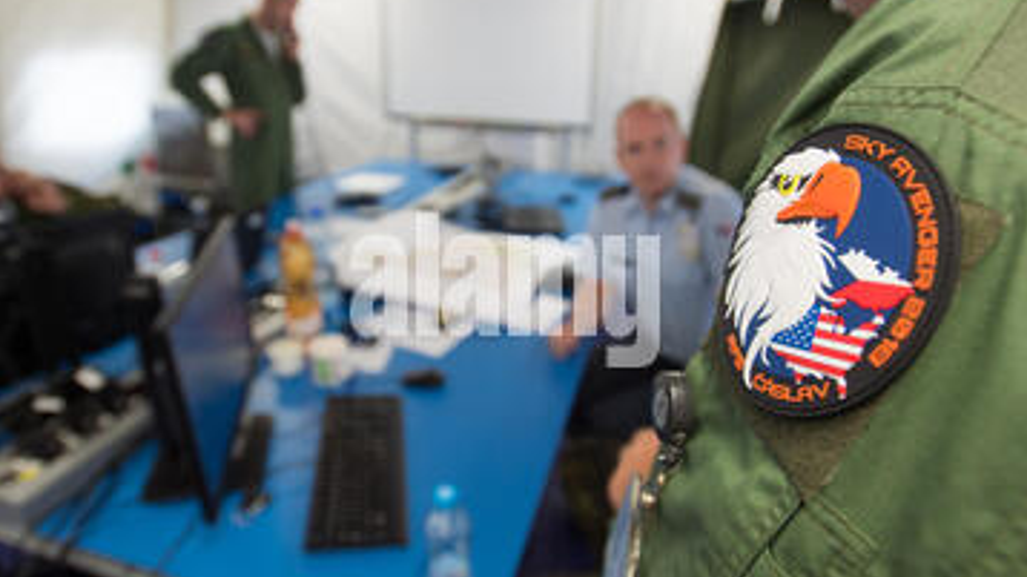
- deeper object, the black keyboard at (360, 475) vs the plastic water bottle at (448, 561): the black keyboard
